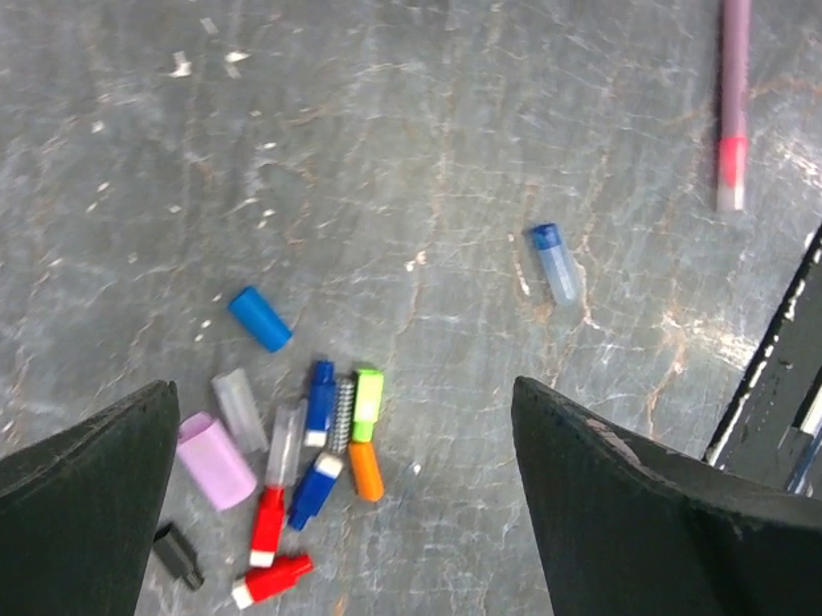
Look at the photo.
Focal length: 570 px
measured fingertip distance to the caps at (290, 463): 0.145 m.
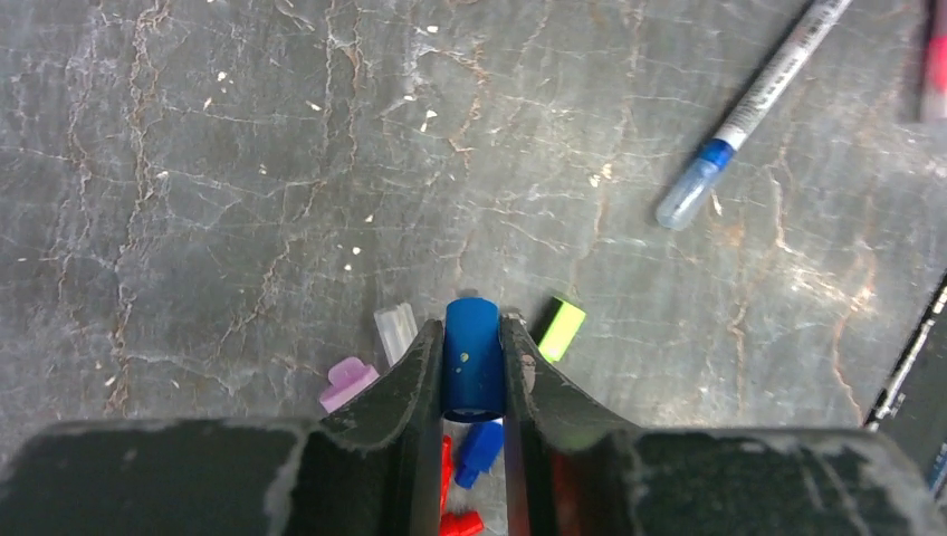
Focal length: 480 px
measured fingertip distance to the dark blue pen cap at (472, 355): 0.027 m.
